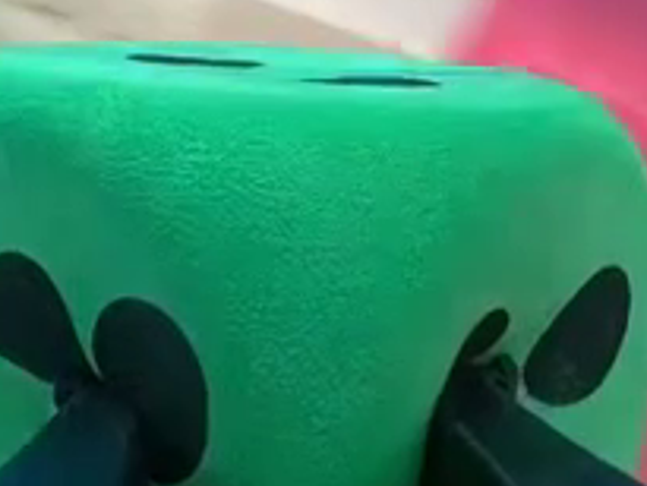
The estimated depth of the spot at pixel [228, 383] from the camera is 8.5 cm.
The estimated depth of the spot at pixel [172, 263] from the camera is 8.6 cm.
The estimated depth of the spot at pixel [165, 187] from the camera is 8.6 cm.
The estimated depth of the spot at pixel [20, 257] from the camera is 9.8 cm.
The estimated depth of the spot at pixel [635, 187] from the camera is 11.6 cm.
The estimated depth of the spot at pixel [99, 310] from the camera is 9.2 cm.
